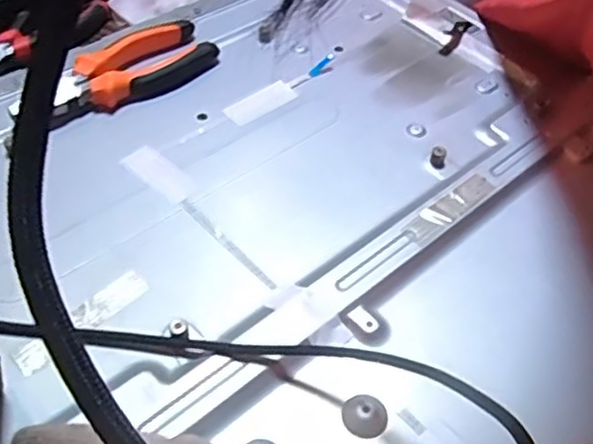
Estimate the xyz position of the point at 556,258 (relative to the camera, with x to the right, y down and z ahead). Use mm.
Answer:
(165, 23, 414)

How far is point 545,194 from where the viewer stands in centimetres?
44.2

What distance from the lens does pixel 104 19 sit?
567 millimetres

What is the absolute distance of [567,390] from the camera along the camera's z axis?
0.355 meters

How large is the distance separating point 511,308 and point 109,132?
29.4 centimetres

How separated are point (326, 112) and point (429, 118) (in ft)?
0.255

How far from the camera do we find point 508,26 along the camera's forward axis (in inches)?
21.76

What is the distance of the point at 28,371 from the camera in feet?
1.125

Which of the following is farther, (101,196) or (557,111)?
(557,111)

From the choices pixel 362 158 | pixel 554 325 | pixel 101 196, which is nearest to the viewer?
pixel 554 325

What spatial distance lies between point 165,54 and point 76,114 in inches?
3.59

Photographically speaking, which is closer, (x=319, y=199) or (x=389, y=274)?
(x=389, y=274)

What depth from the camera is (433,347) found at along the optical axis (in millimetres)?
363

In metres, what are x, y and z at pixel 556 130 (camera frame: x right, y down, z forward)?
(0.192, -0.068, 0.480)

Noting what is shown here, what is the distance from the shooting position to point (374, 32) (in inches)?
22.12

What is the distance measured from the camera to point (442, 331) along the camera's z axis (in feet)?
1.219

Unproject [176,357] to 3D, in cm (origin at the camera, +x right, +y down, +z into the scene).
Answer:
(-6.3, 7.2, 35.1)

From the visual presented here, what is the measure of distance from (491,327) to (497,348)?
0.014 m

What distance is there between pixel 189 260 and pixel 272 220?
0.061 metres

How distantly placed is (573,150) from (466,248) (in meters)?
0.128

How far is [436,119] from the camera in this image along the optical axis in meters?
0.495

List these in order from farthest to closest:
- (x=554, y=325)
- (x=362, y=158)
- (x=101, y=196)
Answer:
(x=362, y=158), (x=101, y=196), (x=554, y=325)

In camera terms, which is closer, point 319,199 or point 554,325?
point 554,325
